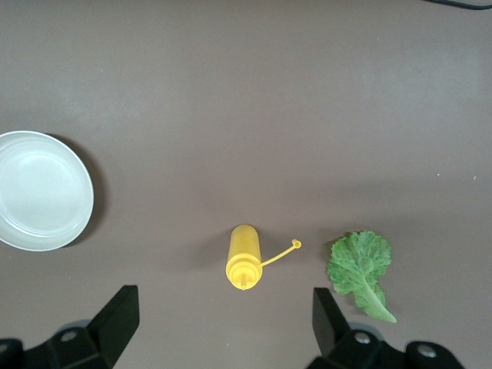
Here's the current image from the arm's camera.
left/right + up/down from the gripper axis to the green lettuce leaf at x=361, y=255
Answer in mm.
210 millimeters to the right, 101 millimeters down

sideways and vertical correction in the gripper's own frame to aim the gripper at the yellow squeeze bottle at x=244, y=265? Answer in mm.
9 millimeters to the right, 65 millimeters down

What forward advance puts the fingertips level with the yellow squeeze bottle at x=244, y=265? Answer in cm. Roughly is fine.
20 centimeters

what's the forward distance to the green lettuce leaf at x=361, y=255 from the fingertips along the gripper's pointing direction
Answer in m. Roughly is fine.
0.34 meters

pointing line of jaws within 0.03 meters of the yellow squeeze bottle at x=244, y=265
no

